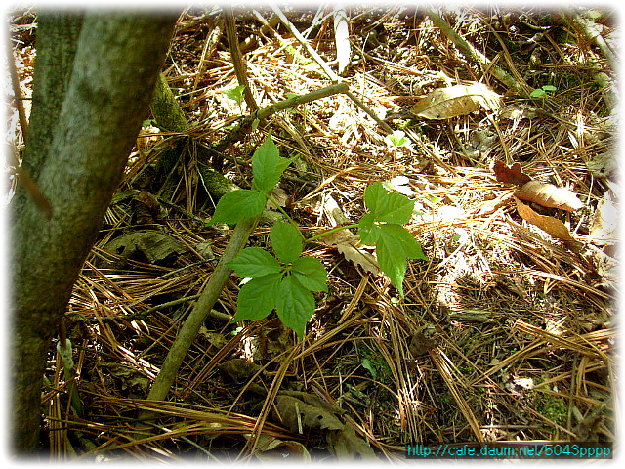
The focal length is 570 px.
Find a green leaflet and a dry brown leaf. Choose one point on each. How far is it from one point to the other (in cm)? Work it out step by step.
Green leaflet: at (294, 304), depth ~ 33.6 cm
Dry brown leaf: at (456, 102), depth ~ 53.0 cm
Difference across the image ~ 21.9 cm
Depth difference = 53.0 - 33.6 = 19.4 cm
Distance = sqrt(difference across the image**2 + depth difference**2) = sqrt(21.9**2 + 19.4**2) = 29.3 cm
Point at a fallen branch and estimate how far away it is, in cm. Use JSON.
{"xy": [478, 56], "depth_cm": 57.3}
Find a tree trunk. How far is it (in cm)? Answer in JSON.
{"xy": [72, 171], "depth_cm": 28.7}
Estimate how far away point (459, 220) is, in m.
0.456
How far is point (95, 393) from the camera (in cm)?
35.8
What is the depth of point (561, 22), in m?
0.581
